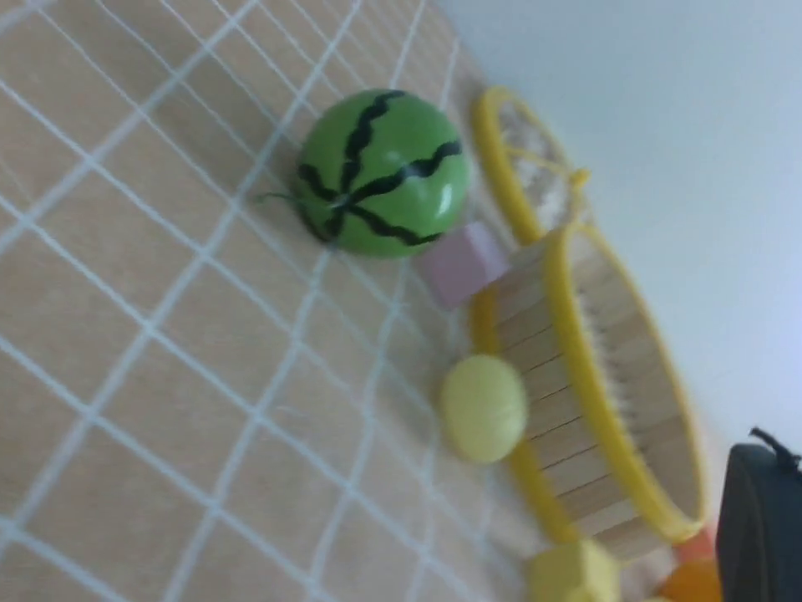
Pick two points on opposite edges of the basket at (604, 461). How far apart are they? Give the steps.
Real size: about 19.8 cm
Edges: (521, 251), (647, 551)
Apparent size = sqrt((647 - 521)^2 + (551 - 251)^2) = 325 px
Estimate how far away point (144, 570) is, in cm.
19.8
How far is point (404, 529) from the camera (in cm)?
30.9
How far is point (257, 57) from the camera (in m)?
0.376
